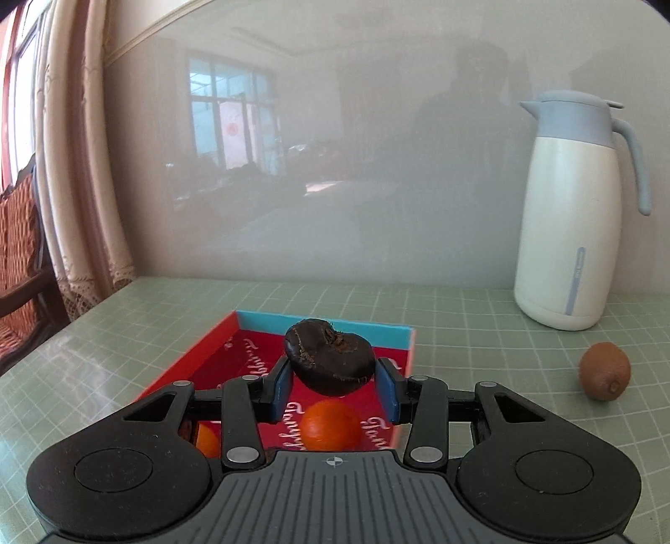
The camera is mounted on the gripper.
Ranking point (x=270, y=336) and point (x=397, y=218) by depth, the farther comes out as point (x=397, y=218).
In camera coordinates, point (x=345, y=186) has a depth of 42.3 centimeters.
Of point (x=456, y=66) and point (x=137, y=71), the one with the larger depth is point (x=137, y=71).
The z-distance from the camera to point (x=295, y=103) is 39.2 centimeters.
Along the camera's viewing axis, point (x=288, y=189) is 44.9 centimeters out.
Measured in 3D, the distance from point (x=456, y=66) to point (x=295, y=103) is 23.0 centimeters.
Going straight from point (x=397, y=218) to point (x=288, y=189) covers 16.7 centimeters.
